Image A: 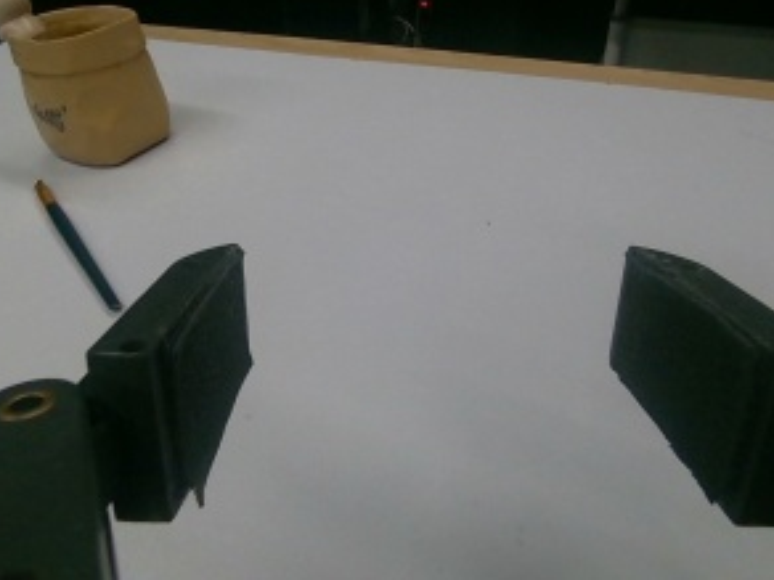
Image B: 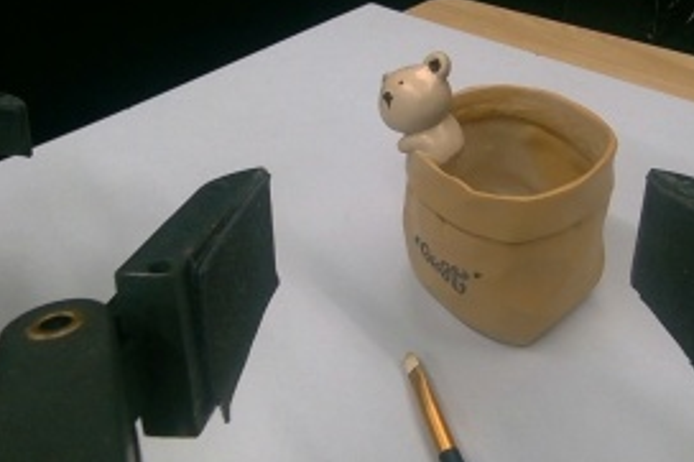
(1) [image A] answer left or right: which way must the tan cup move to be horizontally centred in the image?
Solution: right
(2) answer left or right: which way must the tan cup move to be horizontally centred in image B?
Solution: left
